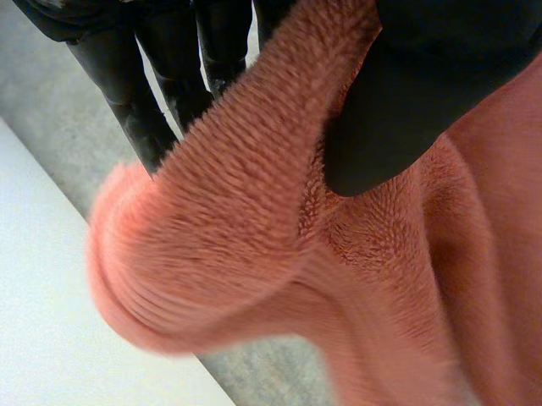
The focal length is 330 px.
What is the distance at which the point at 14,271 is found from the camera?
1.688 ft

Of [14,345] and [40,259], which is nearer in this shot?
[14,345]

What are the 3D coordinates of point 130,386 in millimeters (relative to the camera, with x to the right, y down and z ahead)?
(-205, 263, 480)

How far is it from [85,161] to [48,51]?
0.251 meters

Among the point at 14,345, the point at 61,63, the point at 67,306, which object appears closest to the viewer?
the point at 14,345

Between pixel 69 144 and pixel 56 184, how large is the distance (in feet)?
0.296

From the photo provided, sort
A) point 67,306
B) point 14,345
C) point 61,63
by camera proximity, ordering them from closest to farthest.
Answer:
1. point 14,345
2. point 67,306
3. point 61,63

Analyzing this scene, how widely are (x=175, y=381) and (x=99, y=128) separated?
0.497 m

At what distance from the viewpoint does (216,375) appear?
58.7 cm

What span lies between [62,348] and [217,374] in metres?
0.252

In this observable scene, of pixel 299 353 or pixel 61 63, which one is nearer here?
pixel 299 353

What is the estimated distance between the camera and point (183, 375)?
0.548 m

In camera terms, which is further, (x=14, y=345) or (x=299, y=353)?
(x=299, y=353)

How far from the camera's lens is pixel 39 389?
43.0cm

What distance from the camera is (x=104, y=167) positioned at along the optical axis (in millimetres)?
662

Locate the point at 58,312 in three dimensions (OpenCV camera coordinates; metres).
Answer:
(-0.332, 0.166, 0.511)

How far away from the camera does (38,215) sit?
616 mm

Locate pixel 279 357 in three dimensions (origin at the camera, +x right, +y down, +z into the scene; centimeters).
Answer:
(1.2, 26.0, 56.7)

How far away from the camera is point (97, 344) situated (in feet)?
1.675

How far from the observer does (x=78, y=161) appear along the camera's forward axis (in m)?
0.678

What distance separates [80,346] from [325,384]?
38.6 centimetres

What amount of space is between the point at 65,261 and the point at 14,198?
6.29 inches

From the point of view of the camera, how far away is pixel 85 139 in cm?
67.3
